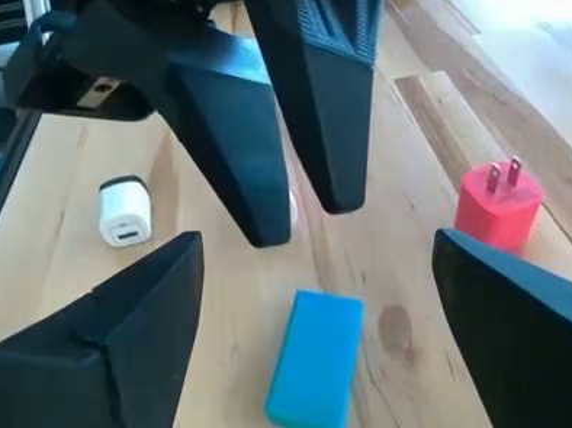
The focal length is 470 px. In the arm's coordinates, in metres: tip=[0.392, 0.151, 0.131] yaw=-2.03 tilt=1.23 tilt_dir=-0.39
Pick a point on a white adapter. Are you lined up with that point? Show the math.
White adapter: pixel (124, 196)
Spot straight below the gripper: (329, 247)
Gap right in the image ≈ -0.131 m
Gap up in the image ≈ 0.139 m
Image right, in the arm's axes = (cos(yaw), sin(yaw)) = (cos(-2.03), sin(-2.03)) = (-0.443, -0.896)
Image up, in the arm's axes = (-sin(yaw), cos(yaw)) = (0.896, -0.443)
Move = gap right × image right + gap up × image up = -0.131 × (-0.443, -0.896) + 0.139 × (0.896, -0.443) = (0.183, 0.056) m
Target = tip + move = (0.392, 0.151) + (0.183, 0.056) = (0.575, 0.207) m
Length of the move = √(0.183² + 0.056²) = 0.191 m
Lined up (within 0.02 m)? 0.191 ≥ 0.02, so no
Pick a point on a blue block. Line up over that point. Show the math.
Blue block: pixel (314, 370)
Spot straight below the gripper: (329, 247)
Gap right in the image ≈ -0.020 m
Gap up in the image ≈ 0.030 m (measured parallel to the ground, though from here the point appears below the landing spot)
Image right, in the arm's axes = (cos(yaw), sin(yaw)) = (cos(-2.03), sin(-2.03)) = (-0.443, -0.896)
Image up, in the arm's axes = (-sin(yaw), cos(yaw)) = (0.896, -0.443)
Move = gap right × image right + gap up × image up = -0.020 × (-0.443, -0.896) + 0.030 × (0.896, -0.443) = (0.036, 0.005) m
Target = tip + move = (0.392, 0.151) + (0.036, 0.005) = (0.428, 0.156) m
Length of the move = √(0.036² + 0.005²) = 0.036 m
Lined up to begin with (within 0.02 m)? 0.036 ≥ 0.02, so no
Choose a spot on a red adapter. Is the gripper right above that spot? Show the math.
Red adapter: pixel (498, 202)
Spot straight below the gripper: (329, 247)
Gap right in the image ≈ 0.081 m
Gap up in the image ≈ 0.102 m
Image right, in the arm's axes = (cos(yaw), sin(yaw)) = (cos(-2.03), sin(-2.03)) = (-0.443, -0.896)
Image up, in the arm's axes = (-sin(yaw), cos(yaw)) = (0.896, -0.443)
Move = gap right × image right + gap up × image up = 0.081 × (-0.443, -0.896) + 0.102 × (0.896, -0.443) = (0.056, -0.118) m
Target = tip + move = (0.392, 0.151) + (0.056, -0.118) = (0.448, 0.033) m
Length of the move = √(0.056² + (-0.118)²) = 0.131 m
Lined up (within 0.02 m)? 0.131 ≥ 0.02, so no
